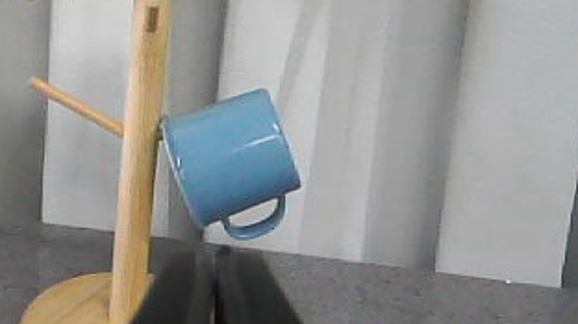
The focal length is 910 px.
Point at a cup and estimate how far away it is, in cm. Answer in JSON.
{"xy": [228, 152], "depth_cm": 52.2}
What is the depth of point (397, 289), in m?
0.67
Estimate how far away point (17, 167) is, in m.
0.75
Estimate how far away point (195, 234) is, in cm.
73.1
